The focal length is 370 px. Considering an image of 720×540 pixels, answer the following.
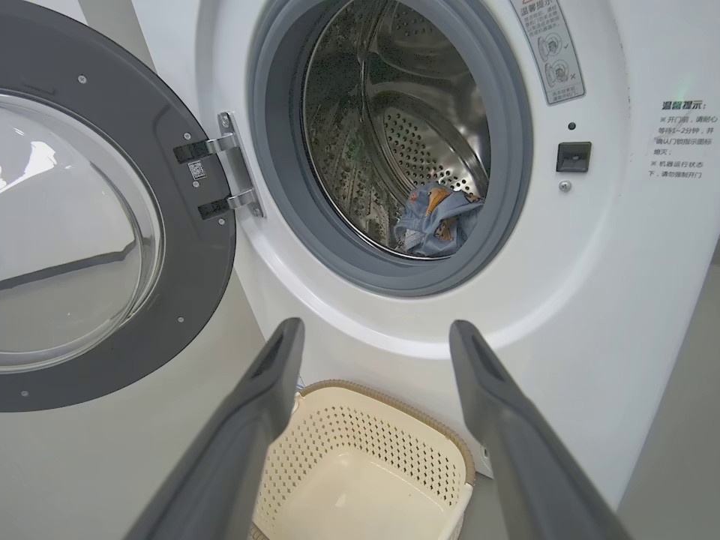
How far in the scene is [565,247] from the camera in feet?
0.960

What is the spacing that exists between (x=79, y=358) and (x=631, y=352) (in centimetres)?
59.5

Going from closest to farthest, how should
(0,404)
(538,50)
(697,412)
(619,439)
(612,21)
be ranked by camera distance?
(612,21) < (538,50) < (619,439) < (0,404) < (697,412)

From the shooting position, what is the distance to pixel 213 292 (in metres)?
0.510

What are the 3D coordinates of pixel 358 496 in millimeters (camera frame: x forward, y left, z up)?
(519, 1, -324)

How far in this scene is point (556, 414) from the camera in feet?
1.180

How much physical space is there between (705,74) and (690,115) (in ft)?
0.072

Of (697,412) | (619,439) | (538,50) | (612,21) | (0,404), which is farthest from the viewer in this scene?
(697,412)

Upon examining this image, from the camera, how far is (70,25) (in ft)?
1.124

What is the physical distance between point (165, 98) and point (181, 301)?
251 millimetres

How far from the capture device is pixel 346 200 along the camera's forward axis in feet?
2.176

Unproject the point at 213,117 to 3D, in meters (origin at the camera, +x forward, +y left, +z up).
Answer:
(0.455, 0.183, 0.191)

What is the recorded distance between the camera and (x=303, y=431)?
0.534 metres

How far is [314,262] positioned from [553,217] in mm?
305

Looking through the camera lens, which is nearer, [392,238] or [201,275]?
[201,275]

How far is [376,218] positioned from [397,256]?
20.0 cm

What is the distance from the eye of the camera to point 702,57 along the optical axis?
18.3 cm

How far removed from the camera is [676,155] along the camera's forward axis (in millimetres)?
211

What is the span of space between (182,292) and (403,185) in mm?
456

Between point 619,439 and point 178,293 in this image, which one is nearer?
point 619,439

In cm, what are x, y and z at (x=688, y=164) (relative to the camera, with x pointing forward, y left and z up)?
(20.9, -19.7, 6.3)

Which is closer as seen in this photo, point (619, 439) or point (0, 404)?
point (619, 439)

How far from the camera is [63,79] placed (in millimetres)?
355
